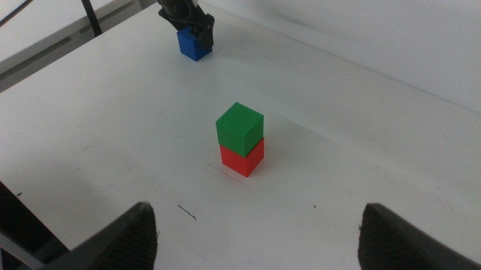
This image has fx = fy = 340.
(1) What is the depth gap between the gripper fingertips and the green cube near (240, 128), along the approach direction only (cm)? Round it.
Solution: 35 cm
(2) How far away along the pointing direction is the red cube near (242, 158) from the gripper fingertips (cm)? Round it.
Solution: 37 cm
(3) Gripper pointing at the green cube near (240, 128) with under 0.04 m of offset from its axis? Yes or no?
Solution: No
